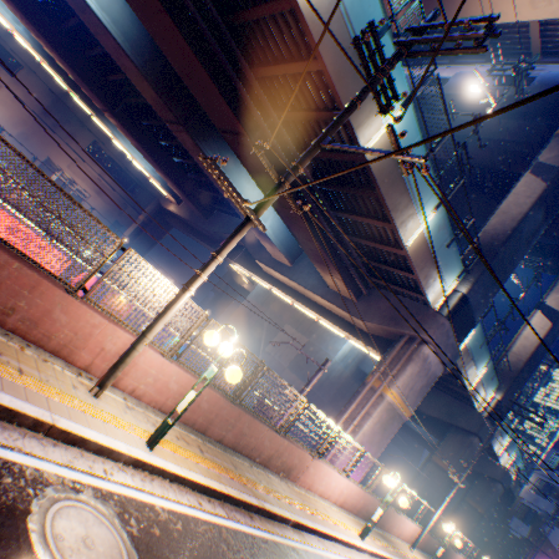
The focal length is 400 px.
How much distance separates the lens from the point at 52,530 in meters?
3.78

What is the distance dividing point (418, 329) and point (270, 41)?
1390cm

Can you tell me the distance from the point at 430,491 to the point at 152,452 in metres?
27.5

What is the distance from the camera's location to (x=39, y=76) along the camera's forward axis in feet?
127

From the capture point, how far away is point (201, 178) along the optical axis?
29197 millimetres

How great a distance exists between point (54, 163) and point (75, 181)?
3.67 meters

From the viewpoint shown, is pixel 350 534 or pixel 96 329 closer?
pixel 96 329

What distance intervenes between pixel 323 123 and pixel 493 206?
26708 millimetres

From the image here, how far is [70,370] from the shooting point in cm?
666

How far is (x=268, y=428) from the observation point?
11.2 metres

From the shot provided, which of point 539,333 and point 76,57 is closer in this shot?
point 76,57

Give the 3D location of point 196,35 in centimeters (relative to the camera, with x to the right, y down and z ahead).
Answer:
(-255, -738, 1148)

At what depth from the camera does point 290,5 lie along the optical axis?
382 inches

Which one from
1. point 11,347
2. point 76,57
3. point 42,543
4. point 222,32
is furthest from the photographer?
point 76,57

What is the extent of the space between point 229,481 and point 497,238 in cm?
1819

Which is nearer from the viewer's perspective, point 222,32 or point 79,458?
point 79,458

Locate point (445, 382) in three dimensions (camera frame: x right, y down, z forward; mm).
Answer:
(11202, 7003, 28926)

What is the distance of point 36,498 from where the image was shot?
13.0 feet

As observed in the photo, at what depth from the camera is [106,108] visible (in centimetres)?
2531

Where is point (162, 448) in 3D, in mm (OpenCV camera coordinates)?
(-2089, 2961, 7007)

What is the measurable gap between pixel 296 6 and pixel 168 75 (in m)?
8.90

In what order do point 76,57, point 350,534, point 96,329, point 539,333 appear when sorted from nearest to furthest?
point 96,329
point 350,534
point 76,57
point 539,333

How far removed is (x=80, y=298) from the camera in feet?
22.2
